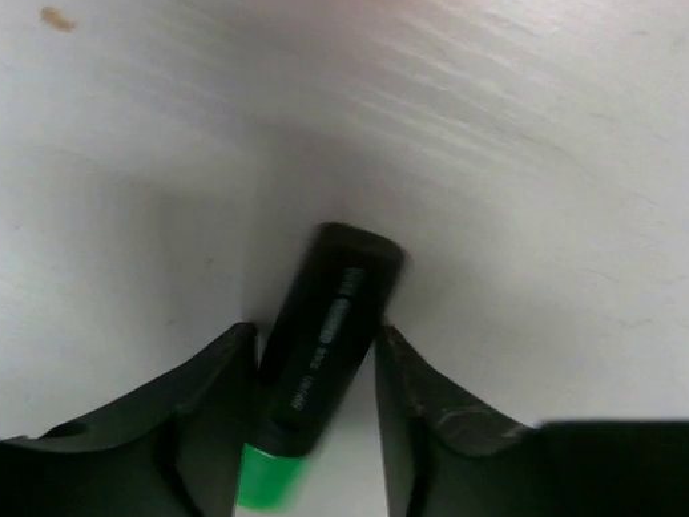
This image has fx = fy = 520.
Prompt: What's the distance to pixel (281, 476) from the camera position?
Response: 152 mm.

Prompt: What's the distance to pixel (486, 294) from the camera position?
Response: 140 mm.

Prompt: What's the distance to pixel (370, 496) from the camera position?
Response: 190 mm.

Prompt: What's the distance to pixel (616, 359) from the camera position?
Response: 152 mm.

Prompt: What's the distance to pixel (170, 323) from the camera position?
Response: 148 mm.

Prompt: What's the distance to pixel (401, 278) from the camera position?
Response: 137 mm.

